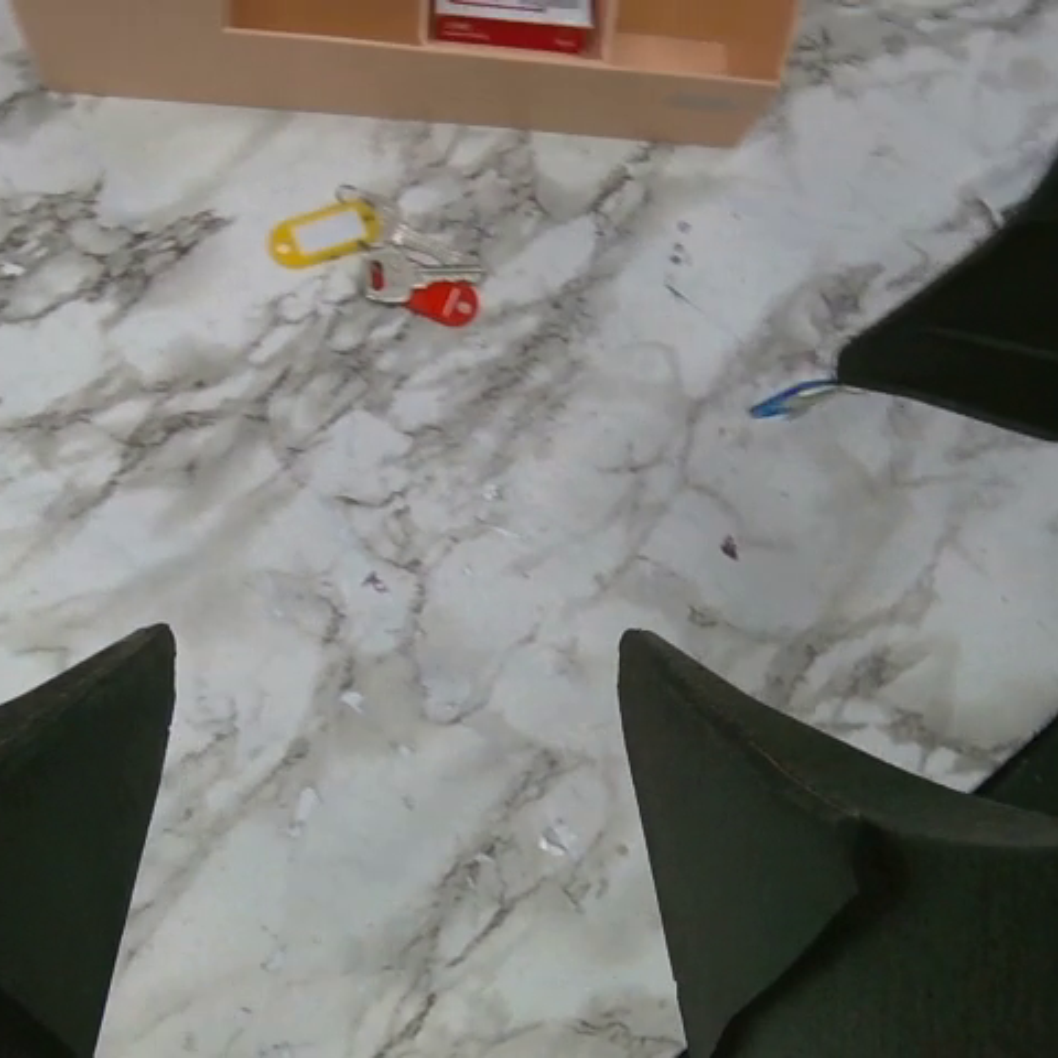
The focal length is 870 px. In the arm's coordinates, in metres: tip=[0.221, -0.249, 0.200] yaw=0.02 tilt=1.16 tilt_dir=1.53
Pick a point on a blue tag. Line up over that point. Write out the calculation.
Blue tag: pixel (794, 400)
Where the gripper would land: (343, 725)
Gap right in the image ≈ 0.199 m
Gap up in the image ≈ 0.146 m
Image right, in the arm's axes = (cos(yaw), sin(yaw)) = (cos(0.02), sin(0.02)) = (1.000, 0.020)
Image up, in the arm's axes = (-sin(yaw), cos(yaw)) = (-0.020, 1.000)
Move = gap right · image right + gap up · image up = 0.199 · (1.000, 0.020) + 0.146 · (-0.020, 1.000) = (0.196, 0.150) m
Goal = tip + move = (0.221, -0.249) + (0.196, 0.150) = (0.417, -0.099) m
Length of the move = √(0.196² + 0.150²) = 0.247 m
Lined up already (within 0.02 m)? 0.247 ≥ 0.02, so no
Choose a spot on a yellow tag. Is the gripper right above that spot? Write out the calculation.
Yellow tag: pixel (325, 232)
Where the gripper would land: (343, 725)
Gap right in the image ≈ -0.015 m
Gap up in the image ≈ 0.207 m
Image right, in the arm's axes = (cos(yaw), sin(yaw)) = (cos(0.02), sin(0.02)) = (1.000, 0.020)
Image up, in the arm's axes = (-sin(yaw), cos(yaw)) = (-0.020, 1.000)
Move = gap right · image right + gap up · image up = -0.015 · (1.000, 0.020) + 0.207 · (-0.020, 1.000) = (-0.019, 0.207) m
Goal = tip + move = (0.221, -0.249) + (-0.019, 0.207) = (0.202, -0.042) m
Length of the move = √((-0.019)² + 0.207²) = 0.208 m
Lined up (within 0.02 m)? 0.208 ≥ 0.02, so no
